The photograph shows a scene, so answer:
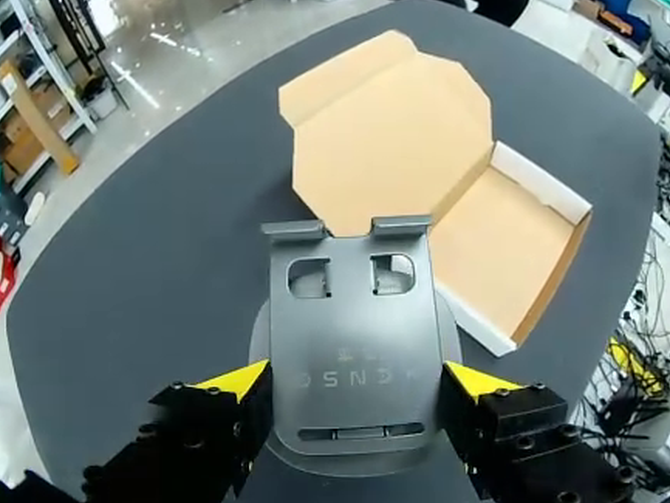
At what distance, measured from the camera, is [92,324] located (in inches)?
13.04

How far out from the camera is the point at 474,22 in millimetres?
551

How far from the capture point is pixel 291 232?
10.3 cm

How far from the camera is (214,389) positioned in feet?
0.27

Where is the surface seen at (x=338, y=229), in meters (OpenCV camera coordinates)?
(0.002, -0.018, 0.269)

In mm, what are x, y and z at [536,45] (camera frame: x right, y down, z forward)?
(425, -449, 503)

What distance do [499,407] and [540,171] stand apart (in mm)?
335

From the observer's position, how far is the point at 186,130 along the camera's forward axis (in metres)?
0.46

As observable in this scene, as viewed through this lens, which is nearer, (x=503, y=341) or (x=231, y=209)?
(x=503, y=341)

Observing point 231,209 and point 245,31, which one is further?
point 245,31

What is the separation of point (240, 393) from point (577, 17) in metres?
4.26

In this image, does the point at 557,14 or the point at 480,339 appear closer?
the point at 480,339

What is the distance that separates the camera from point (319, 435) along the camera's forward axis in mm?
90

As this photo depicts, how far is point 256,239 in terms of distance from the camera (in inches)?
13.98

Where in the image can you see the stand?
(355, 350)

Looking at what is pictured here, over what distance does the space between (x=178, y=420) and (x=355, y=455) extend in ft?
0.19

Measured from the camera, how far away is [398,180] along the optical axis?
291 mm

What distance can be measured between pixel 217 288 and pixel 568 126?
0.55m
